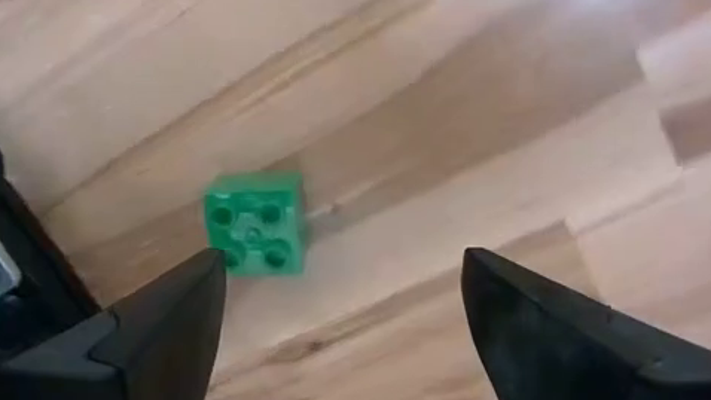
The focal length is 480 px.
Right now, the small green studded plastic brick at (255, 220) is 6.0 centimetres from the gripper tips.
